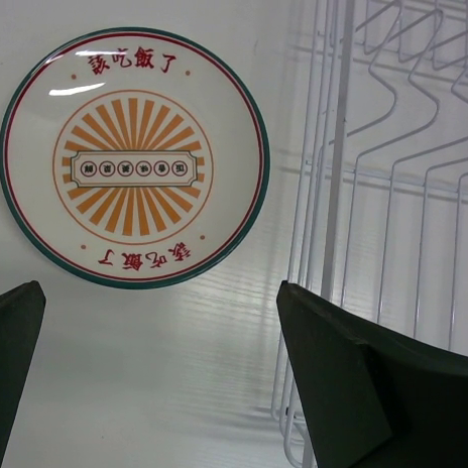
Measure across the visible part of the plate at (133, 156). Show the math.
Physical size ~ 19.9 cm
Opposite edges: (134, 27), (134, 287)
Size in the image = 287 - 27 = 260 px
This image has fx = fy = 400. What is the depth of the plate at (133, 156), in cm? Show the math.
Depth = focal length * physical size / size in the image = 400 * 19.9 / 260 = 30.6 cm
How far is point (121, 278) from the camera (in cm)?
28.2
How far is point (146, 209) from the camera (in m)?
0.303
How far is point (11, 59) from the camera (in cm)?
31.1
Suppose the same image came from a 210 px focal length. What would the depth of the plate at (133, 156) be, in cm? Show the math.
Depth = focal length * physical size / size in the image = 210 * 19.9 / 260 = 16.1 cm
